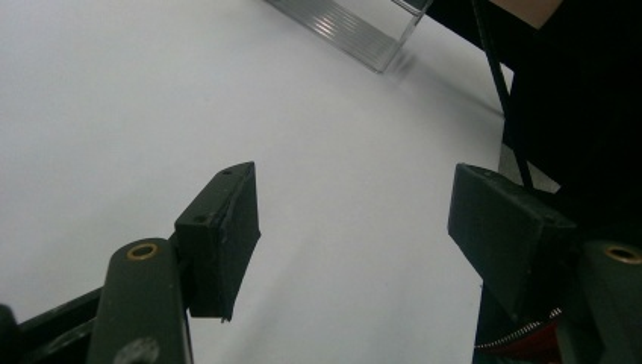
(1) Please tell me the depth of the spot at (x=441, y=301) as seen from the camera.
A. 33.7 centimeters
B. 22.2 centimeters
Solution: B
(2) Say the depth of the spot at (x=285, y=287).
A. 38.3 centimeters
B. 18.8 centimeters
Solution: B
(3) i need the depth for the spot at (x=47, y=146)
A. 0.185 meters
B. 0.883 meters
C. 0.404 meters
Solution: A
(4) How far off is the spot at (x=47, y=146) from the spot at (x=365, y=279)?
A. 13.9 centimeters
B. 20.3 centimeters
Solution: B
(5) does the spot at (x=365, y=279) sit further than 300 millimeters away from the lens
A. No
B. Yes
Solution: A
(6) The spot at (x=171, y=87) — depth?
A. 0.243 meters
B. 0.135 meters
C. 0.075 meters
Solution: A
